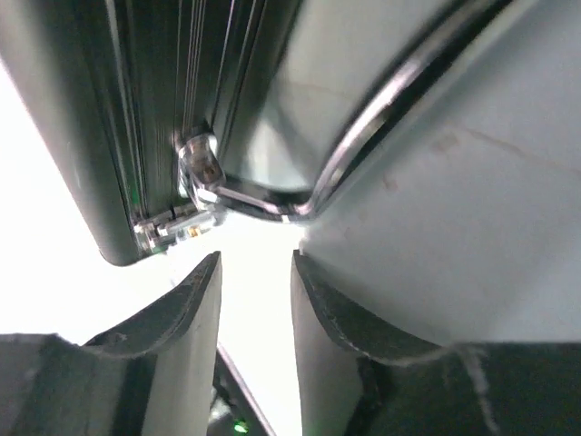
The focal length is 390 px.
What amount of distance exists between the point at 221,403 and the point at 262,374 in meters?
0.131

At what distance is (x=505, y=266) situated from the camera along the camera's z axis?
0.072 metres

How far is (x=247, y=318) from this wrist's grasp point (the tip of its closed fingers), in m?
0.126

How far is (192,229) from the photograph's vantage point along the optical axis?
0.152m

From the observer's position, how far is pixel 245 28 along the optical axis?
3.23 inches

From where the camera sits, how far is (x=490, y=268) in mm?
75

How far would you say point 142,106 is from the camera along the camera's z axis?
3.39 inches

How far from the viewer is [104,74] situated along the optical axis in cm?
7.3

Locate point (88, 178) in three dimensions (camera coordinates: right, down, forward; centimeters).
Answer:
(-5.3, -1.0, 9.9)

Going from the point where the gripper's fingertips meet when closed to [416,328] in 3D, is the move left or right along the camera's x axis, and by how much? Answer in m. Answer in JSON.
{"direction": "right", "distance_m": 0.046}

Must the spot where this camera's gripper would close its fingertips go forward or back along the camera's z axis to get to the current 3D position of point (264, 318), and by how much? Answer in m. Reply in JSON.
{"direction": "forward", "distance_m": 0.076}

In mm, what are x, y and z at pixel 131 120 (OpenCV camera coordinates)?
(-37, -23, 88)

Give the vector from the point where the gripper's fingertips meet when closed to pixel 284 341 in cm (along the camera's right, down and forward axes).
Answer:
(1.0, 4.9, 5.9)

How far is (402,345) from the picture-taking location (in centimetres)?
7.0

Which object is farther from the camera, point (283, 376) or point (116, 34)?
point (283, 376)

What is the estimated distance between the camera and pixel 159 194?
4.94 inches

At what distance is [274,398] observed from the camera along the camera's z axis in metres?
0.290

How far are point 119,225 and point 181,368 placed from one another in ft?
0.253

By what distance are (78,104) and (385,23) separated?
0.199ft

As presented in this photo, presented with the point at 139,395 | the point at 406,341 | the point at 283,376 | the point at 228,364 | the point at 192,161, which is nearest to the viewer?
the point at 139,395

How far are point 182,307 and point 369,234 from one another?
50 mm

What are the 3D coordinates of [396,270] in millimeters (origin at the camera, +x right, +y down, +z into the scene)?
(26, 13, 99)

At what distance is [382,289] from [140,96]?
0.254 ft

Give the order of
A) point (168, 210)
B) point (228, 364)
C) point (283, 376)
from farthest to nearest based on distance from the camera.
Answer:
point (228, 364) → point (283, 376) → point (168, 210)

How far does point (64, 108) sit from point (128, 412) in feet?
0.195

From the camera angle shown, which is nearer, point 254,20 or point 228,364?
point 254,20

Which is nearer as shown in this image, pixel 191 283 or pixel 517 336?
pixel 517 336
